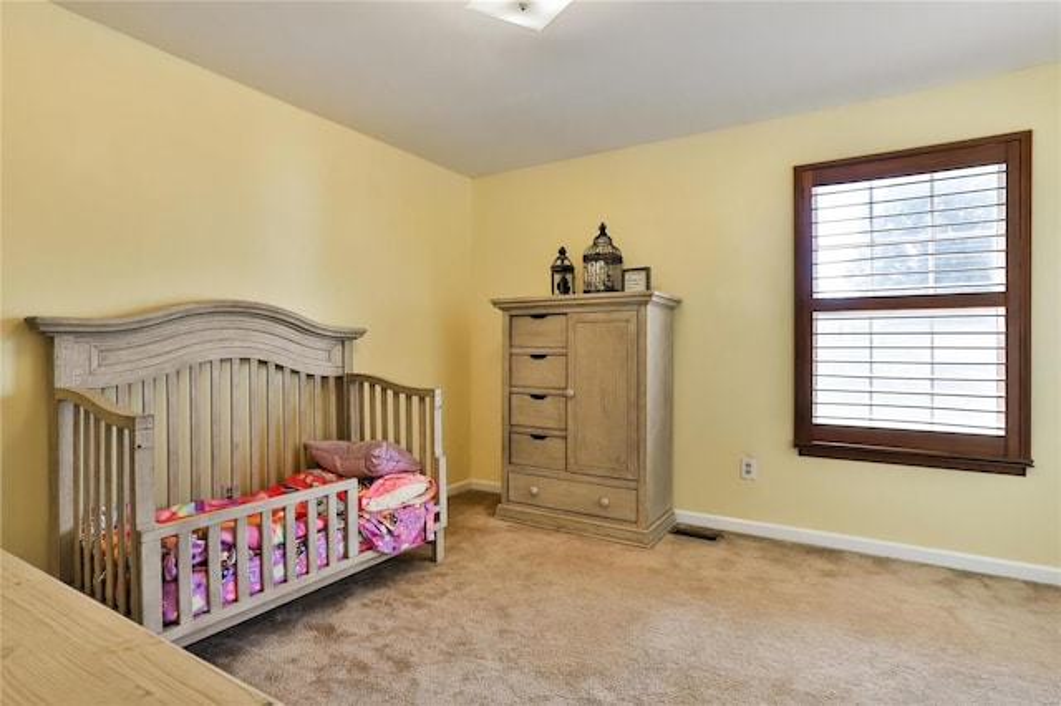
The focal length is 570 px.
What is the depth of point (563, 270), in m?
3.449
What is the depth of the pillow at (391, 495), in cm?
244.1
